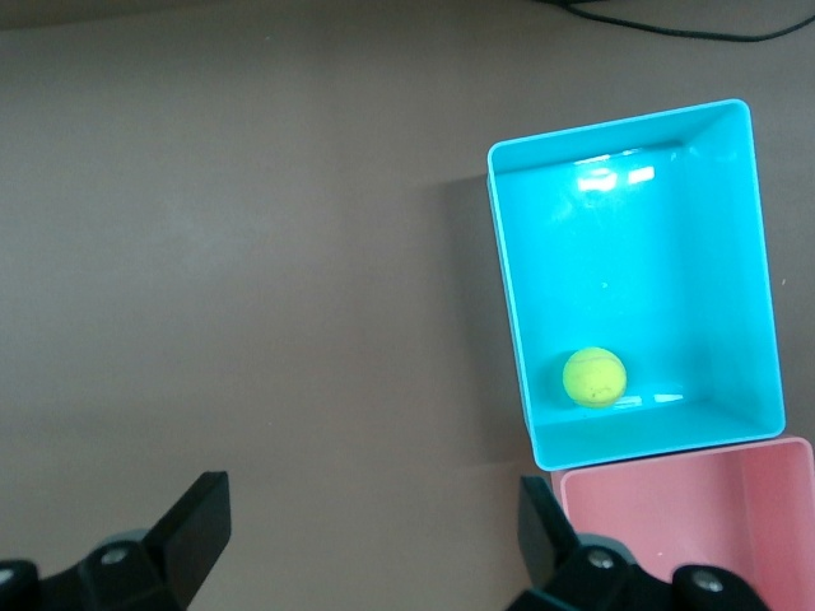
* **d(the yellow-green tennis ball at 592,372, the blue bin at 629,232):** 17.2 cm.
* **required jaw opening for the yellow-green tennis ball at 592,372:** 6.3 cm.
